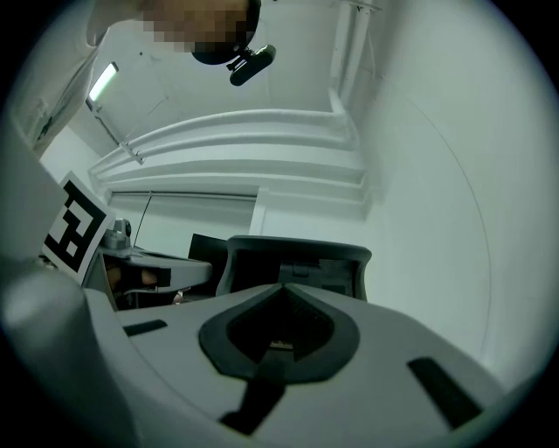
The camera is separated from the point at (x=275, y=164) by 114.8 cm.
From the camera's viewpoint, the closer of the point at (x=357, y=113) and the point at (x=363, y=234) is the point at (x=363, y=234).
The straight-line distance between the point at (x=341, y=196) and the point at (x=275, y=164) is 67.2 cm.
Looking through the camera, the point at (x=341, y=196) is about 112.9 cm away.
